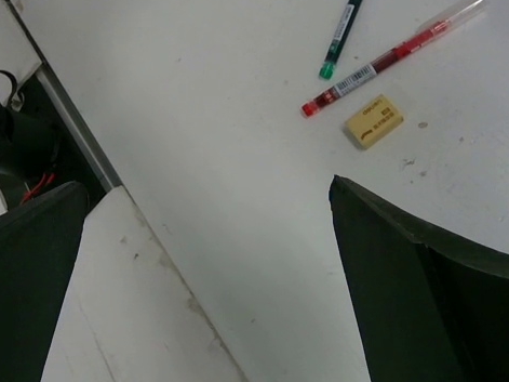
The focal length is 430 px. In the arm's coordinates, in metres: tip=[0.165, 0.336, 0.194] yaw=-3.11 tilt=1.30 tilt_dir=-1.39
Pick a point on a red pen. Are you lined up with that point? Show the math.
Red pen: at (466, 9)
Where the gripper would land if lowered vertically: (336, 244)
Gap right in the picture ≈ 0.109 m
Gap up in the picture ≈ 0.146 m
Picture right, in the arm's axes = (cos(yaw), sin(yaw)) = (cos(-3.11), sin(-3.11)) = (-1.000, -0.032)
Picture up, in the arm's axes = (-sin(yaw), cos(yaw)) = (0.032, -1.000)
Move = gap right × picture right + gap up × picture up = 0.109 × (-1.000, -0.032) + 0.146 × (0.032, -1.000) = (-0.104, -0.149) m
Goal = tip + move = (0.165, 0.336) + (-0.104, -0.149) = (0.061, 0.187) m
Distance to move = √((-0.104)² + (-0.149)²) = 0.182 m
Lined up (within 0.02 m)? 0.182 ≥ 0.02, so no
